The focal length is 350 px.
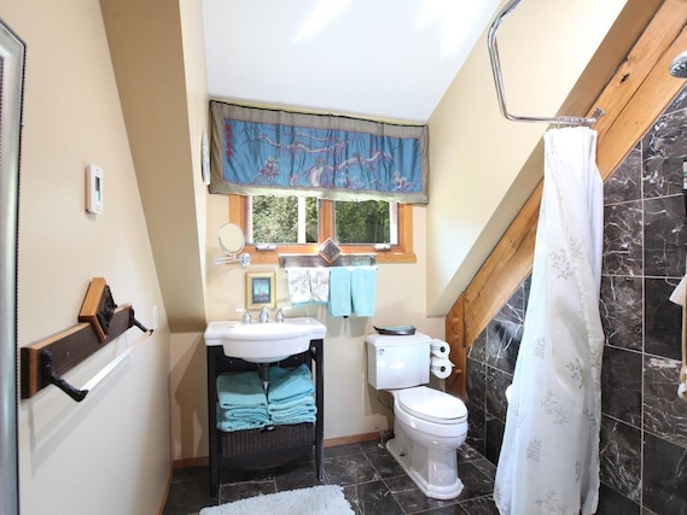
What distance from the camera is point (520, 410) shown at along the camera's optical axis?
1.71 metres

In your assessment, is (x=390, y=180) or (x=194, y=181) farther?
(x=390, y=180)

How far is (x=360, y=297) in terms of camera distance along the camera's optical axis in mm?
2404

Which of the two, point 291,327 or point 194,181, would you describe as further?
point 291,327

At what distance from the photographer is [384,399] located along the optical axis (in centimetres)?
262

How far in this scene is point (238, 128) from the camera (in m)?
2.21

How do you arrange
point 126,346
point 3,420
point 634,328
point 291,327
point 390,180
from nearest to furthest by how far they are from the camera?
1. point 3,420
2. point 126,346
3. point 634,328
4. point 291,327
5. point 390,180

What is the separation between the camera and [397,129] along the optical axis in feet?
8.38

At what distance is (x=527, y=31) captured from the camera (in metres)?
1.76

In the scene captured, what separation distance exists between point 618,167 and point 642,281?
0.51 m

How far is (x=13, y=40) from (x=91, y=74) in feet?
1.35

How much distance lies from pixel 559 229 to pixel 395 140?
4.36 feet

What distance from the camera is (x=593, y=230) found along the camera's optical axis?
1.66 meters

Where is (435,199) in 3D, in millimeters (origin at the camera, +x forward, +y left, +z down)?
(2569, -660, -421)

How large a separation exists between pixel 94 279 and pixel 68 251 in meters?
0.17

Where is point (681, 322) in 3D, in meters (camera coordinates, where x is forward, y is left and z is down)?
(1.37, -1.27, 0.25)

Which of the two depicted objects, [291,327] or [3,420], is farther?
[291,327]

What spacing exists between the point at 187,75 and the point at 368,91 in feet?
4.57

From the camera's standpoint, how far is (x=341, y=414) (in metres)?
2.54

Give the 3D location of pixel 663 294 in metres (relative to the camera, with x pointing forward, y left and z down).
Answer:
(1.44, -1.27, 0.15)

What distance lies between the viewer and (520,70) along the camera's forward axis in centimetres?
180

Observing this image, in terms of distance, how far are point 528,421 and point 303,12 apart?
7.55ft

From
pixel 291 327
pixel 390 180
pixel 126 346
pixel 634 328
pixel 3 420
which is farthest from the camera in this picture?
pixel 390 180
